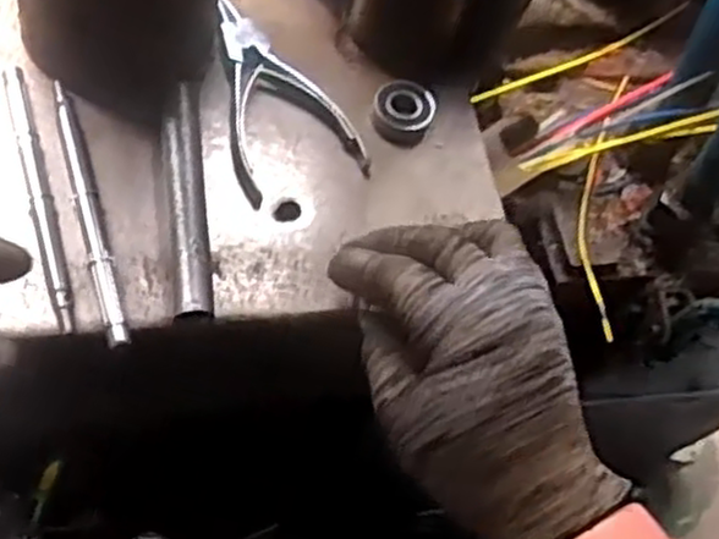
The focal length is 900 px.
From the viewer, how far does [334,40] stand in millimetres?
558

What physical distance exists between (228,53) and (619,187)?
11.38 inches

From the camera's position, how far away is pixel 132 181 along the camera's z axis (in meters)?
0.476

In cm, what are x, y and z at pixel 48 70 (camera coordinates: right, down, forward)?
(-17.3, -11.2, 48.9)

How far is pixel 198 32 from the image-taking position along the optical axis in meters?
0.503

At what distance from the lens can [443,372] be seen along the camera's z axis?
386 mm

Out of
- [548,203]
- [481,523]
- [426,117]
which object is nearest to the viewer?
[481,523]

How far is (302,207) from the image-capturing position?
0.495 metres

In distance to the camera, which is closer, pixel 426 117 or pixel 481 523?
pixel 481 523

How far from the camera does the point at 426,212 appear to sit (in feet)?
1.681

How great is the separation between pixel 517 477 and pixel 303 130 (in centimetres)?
23.7

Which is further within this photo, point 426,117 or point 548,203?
point 548,203

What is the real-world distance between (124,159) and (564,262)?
0.303 m

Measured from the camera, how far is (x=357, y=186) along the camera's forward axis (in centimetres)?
51.0

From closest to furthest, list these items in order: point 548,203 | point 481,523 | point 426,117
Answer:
1. point 481,523
2. point 426,117
3. point 548,203

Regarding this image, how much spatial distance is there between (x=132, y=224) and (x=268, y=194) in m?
0.077

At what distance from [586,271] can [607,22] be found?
21.2cm

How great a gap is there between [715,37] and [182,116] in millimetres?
318

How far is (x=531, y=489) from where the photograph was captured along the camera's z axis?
37.9cm

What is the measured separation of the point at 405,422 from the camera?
15.56 inches

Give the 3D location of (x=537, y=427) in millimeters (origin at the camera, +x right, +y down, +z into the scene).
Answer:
(69, 65, 382)

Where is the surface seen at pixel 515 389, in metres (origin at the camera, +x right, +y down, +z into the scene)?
(0.060, 0.049, 0.381)
